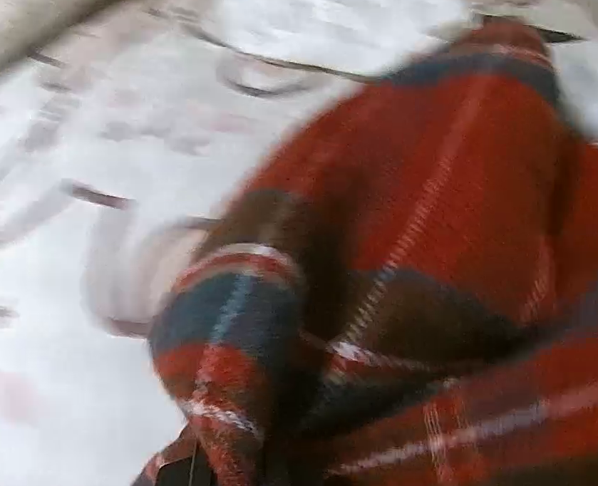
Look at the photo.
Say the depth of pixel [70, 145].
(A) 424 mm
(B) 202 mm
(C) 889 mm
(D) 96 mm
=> A
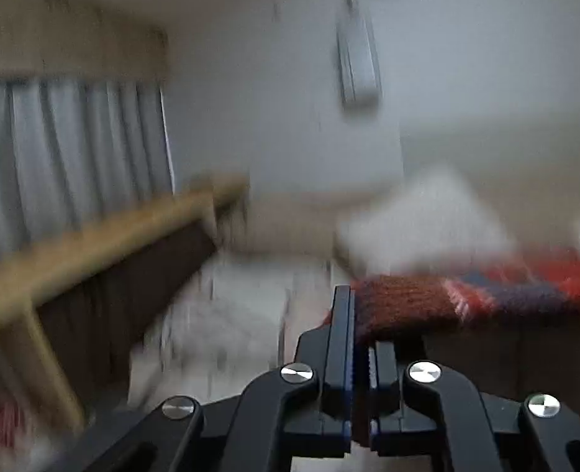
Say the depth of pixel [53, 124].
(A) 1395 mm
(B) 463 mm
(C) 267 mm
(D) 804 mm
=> D
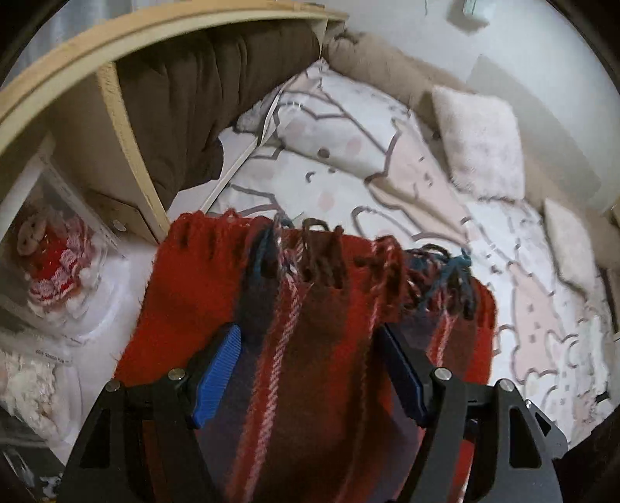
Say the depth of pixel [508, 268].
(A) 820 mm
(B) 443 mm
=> B
